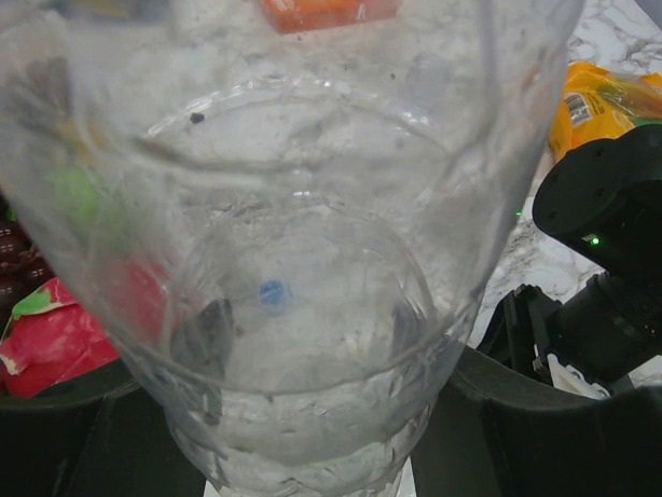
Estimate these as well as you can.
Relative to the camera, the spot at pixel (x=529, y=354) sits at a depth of 11.2 in.
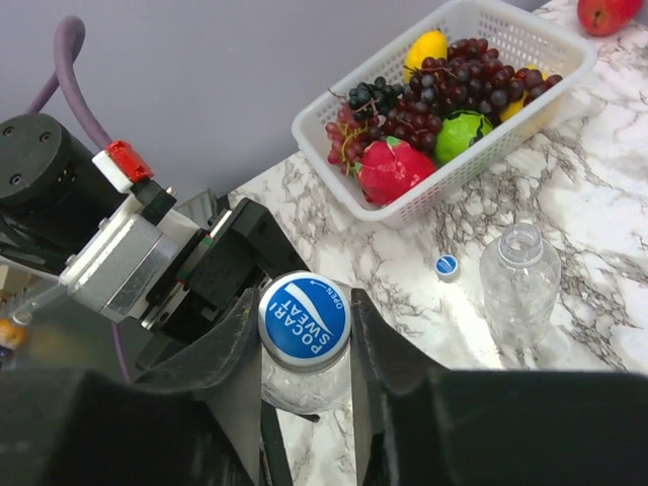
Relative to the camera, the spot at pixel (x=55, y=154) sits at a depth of 7.9 in.
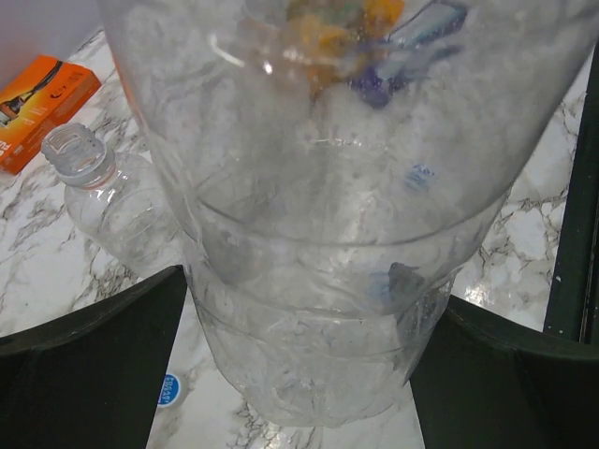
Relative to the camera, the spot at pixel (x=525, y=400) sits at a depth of 2.4 in.
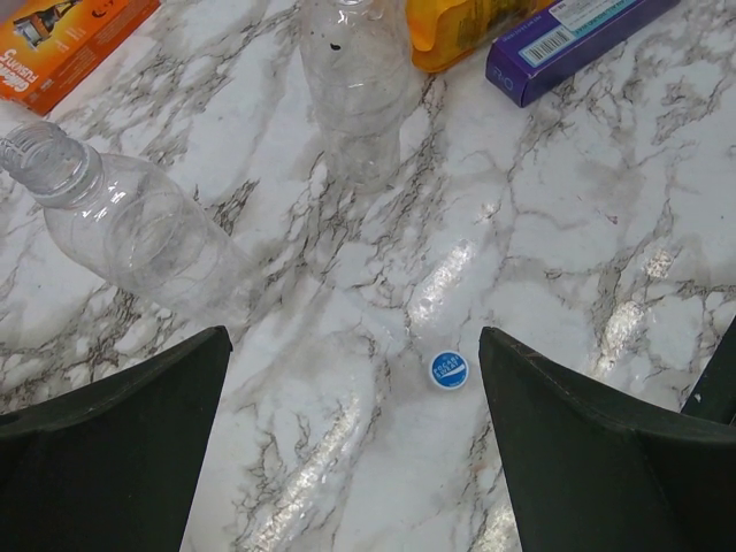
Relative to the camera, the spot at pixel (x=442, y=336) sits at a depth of 13.6 in.
